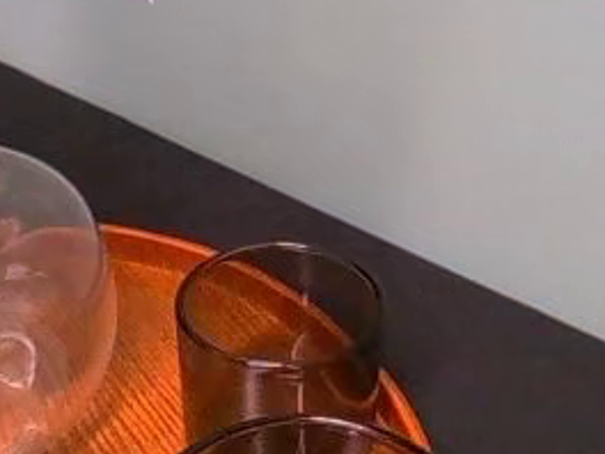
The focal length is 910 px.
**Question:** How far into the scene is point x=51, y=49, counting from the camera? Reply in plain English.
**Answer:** Looks like 0.61 m.

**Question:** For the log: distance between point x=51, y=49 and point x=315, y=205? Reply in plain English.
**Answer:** Around 0.24 m.

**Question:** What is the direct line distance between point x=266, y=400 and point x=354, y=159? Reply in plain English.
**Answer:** Approximately 0.20 m.

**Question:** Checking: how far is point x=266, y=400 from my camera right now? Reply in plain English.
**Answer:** About 0.27 m.

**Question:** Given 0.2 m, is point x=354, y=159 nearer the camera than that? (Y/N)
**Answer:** N

